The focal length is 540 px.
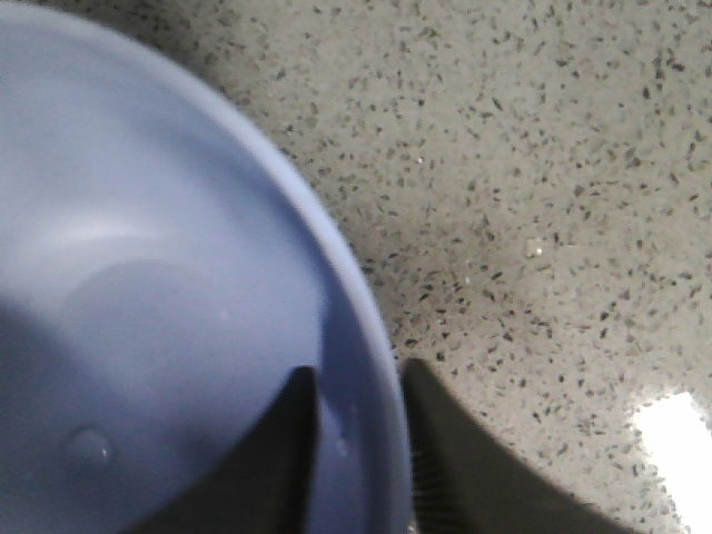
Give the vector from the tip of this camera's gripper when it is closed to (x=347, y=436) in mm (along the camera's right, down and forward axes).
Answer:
(-4, 9, 6)

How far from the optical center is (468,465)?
0.265 feet

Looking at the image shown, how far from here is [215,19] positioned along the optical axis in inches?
6.20

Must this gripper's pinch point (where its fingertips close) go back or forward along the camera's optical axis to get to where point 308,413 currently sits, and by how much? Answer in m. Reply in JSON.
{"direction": "back", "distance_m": 0.021}

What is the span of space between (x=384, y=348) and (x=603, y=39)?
11.2 cm

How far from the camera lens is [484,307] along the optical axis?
0.150m

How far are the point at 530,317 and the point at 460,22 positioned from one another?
8.3 centimetres

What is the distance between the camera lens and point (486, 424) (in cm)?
9.2

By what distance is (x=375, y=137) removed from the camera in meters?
0.153

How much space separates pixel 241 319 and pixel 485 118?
0.287ft

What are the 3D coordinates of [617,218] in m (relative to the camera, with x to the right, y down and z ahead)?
(0.069, -0.010, 0.146)

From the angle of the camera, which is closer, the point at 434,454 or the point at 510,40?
the point at 434,454

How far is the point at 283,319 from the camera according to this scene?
0.148 metres

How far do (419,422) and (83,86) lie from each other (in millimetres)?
100

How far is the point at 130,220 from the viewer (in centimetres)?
15.4

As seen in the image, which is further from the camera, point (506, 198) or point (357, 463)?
point (506, 198)

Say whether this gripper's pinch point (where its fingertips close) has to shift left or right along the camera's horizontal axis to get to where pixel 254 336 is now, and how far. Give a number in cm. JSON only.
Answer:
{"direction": "left", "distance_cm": 3.0}

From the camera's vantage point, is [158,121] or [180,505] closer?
[180,505]

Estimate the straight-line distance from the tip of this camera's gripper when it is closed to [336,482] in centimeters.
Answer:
2.5

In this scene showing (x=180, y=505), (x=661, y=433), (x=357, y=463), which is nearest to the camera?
(x=180, y=505)

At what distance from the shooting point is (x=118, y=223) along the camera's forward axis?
155mm

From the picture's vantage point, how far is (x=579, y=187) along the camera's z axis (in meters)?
0.147

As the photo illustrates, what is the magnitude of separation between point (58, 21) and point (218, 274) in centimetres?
7.3

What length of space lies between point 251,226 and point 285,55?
0.169 feet

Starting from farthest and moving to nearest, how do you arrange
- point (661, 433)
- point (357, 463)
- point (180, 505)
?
point (661, 433) > point (357, 463) > point (180, 505)

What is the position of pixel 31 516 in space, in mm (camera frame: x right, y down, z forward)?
(-94, 74, 156)

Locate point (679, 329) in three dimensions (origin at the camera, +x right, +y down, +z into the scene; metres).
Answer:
(0.084, 0.019, 0.144)
